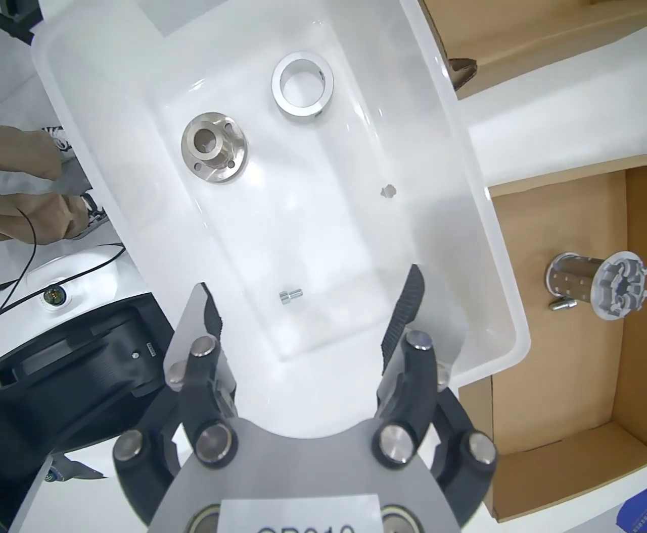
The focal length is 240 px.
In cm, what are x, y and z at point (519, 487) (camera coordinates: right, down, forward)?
(22.0, 23.1, 22.9)

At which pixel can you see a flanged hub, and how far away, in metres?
(214, 148), 0.211 metres

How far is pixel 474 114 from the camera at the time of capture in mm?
207

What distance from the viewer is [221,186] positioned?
229 mm

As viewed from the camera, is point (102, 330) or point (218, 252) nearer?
point (218, 252)

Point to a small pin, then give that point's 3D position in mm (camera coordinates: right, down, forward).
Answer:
[291, 296], at (-23, 30, 246)

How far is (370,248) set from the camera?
0.23 meters

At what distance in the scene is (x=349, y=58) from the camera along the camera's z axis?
0.19 m

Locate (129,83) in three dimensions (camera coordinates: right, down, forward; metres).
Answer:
(-0.155, -0.157, 0.189)

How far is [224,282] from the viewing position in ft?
0.79

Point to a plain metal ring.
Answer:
(302,86)

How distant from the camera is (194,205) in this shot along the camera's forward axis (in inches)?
9.12

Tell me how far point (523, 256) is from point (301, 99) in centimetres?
25.6

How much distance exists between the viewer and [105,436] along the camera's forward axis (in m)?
0.53

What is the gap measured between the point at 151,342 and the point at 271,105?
2.139ft

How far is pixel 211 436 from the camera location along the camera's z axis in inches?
2.23

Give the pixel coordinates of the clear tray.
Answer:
[475,167]

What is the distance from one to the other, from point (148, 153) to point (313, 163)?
0.483ft

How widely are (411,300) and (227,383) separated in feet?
0.24

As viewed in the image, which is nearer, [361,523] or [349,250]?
[361,523]

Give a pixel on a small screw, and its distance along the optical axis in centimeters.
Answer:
(562, 304), 22.1 centimeters

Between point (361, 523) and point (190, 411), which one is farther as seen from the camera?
point (190, 411)
